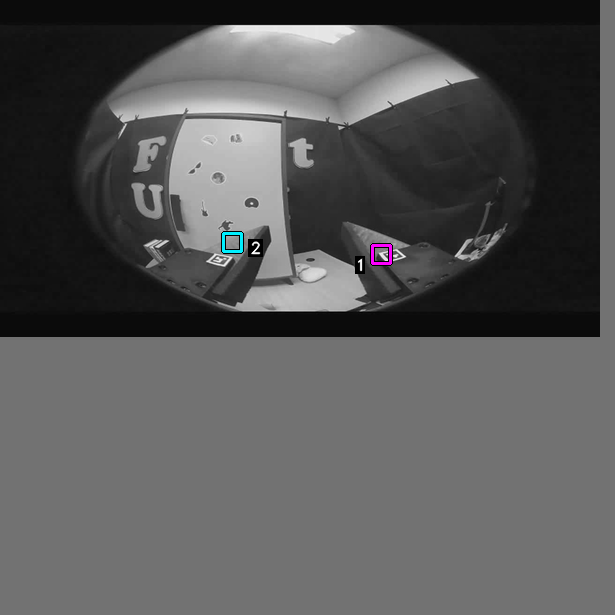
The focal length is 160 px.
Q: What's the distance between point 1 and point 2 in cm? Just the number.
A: 11.0
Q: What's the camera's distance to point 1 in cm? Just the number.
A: 7.4
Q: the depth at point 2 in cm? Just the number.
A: 10.6
